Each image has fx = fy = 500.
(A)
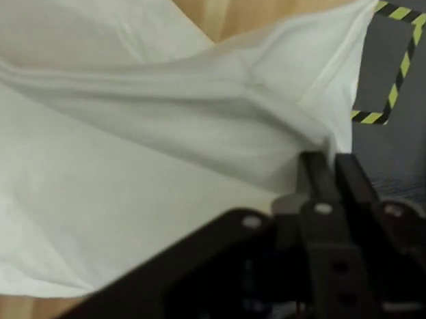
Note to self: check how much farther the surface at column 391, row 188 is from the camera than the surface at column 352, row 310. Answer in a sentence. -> How much farther the surface at column 391, row 188 is than the surface at column 352, row 310 from the camera: 2190 millimeters.
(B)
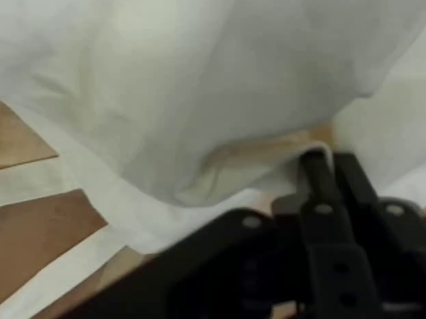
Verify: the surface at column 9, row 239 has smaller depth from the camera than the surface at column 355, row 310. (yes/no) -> no
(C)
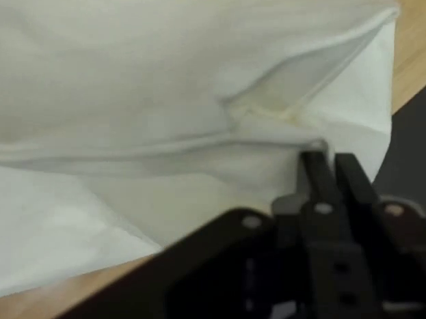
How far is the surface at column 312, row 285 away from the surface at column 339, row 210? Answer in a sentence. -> The actual distance between the surface at column 312, row 285 and the surface at column 339, row 210 is close to 39 millimeters.
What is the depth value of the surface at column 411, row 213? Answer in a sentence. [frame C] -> The distance from the camera to the surface at column 411, row 213 is 124 millimeters.
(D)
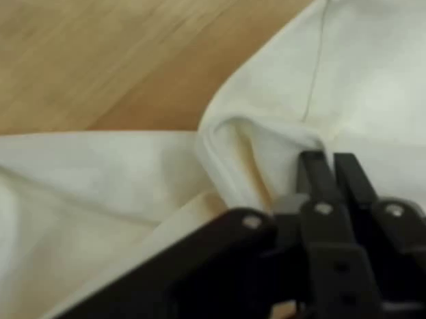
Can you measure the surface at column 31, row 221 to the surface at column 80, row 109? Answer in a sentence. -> In the real scene, the surface at column 31, row 221 and the surface at column 80, row 109 are separated by 44 millimeters, point to point.
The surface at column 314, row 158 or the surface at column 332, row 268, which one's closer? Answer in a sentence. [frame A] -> In the comparison between the surface at column 332, row 268 and the surface at column 314, row 158, the closer to the camera is the surface at column 332, row 268.
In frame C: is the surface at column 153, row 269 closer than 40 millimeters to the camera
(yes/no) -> no
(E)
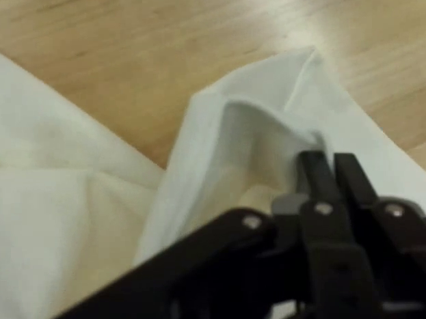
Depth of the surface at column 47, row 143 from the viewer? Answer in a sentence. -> From the viewpoint of this photo, the surface at column 47, row 143 is 199 millimeters away.
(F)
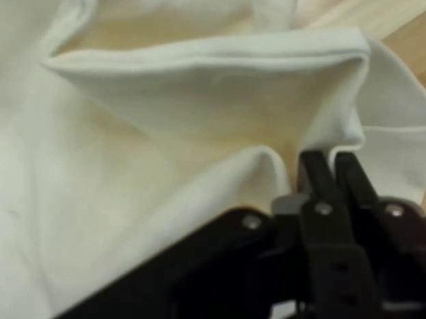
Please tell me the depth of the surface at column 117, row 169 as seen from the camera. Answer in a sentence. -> The surface at column 117, row 169 appears at a camera distance of 213 millimeters.
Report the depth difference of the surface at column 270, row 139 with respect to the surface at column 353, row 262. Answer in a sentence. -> The front-to-back separation from the surface at column 353, row 262 back to the surface at column 270, row 139 is 99 millimeters.
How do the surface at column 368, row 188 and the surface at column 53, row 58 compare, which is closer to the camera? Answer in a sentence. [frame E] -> Out of the surface at column 368, row 188 and the surface at column 53, row 58, closest to the camera is the surface at column 368, row 188.
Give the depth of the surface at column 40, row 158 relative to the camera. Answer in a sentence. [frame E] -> Measured from the camera, the surface at column 40, row 158 is 201 millimeters away.
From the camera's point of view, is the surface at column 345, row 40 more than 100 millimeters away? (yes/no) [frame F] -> yes
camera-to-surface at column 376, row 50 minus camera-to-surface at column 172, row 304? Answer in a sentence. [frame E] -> From the camera, the surface at column 376, row 50 is more distant than the surface at column 172, row 304 by 131 millimeters.
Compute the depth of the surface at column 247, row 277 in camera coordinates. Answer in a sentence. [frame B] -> Along the camera's viewing axis, the surface at column 247, row 277 is 120 millimeters out.
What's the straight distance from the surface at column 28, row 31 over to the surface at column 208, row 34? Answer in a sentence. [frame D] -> The segment joining the surface at column 28, row 31 and the surface at column 208, row 34 has a length of 65 millimeters.
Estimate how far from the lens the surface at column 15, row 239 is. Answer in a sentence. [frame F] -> From the look of it, the surface at column 15, row 239 is 210 millimeters from the camera.
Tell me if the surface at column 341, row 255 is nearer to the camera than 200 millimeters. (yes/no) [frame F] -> yes
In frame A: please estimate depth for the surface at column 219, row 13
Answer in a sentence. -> The estimated depth of the surface at column 219, row 13 from the camera is 476 millimeters.
